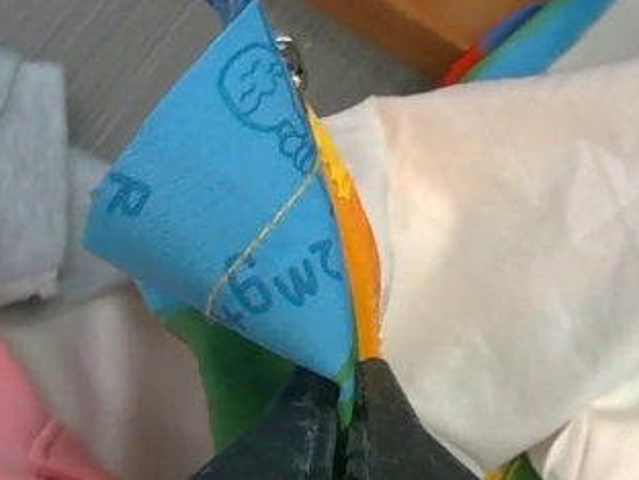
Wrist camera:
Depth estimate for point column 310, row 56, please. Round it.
approx. 49 centimeters
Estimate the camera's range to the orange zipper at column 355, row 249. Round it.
approx. 13 centimeters
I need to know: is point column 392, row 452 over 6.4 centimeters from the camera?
yep
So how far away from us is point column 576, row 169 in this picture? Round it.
approx. 37 centimeters
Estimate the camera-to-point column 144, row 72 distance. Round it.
approx. 48 centimeters
